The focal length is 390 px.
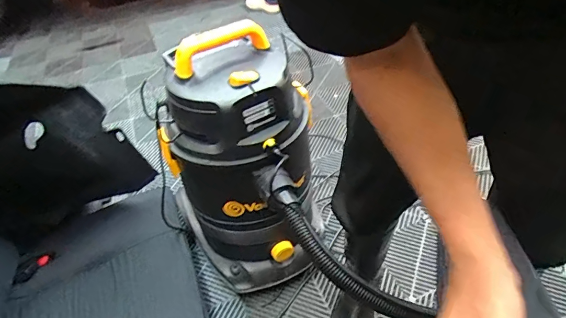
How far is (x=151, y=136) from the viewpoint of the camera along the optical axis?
151.5cm

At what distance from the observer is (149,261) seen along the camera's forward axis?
1.02 m

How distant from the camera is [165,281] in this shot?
3.304 feet

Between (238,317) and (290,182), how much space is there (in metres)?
0.44

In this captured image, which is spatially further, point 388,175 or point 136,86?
point 136,86

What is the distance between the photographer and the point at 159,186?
1122 millimetres

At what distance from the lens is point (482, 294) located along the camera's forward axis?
30.5 centimetres

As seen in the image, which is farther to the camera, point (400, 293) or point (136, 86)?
point (136, 86)

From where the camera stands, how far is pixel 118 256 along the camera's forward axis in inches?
39.39

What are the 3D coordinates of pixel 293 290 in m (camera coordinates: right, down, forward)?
(0.028, 0.346, 1.040)

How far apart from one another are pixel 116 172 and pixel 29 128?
0.770 ft

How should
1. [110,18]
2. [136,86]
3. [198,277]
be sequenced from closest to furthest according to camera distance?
[198,277] < [136,86] < [110,18]

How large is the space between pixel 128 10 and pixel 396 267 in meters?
2.00

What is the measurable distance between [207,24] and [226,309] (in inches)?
68.79

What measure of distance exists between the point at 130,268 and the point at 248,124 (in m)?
0.53

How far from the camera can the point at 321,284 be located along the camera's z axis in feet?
3.43

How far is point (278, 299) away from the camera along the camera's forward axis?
40.31 inches

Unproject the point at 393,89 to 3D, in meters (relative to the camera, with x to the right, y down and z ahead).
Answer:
(0.105, -0.065, 0.372)

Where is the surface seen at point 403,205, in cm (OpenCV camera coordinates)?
(22.4, 8.7, 73.2)

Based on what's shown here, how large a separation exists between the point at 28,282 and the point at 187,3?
71.38 inches

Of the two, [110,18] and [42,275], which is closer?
[42,275]

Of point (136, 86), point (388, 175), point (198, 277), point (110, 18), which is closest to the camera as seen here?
point (388, 175)

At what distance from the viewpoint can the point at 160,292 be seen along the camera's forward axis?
98.6 centimetres
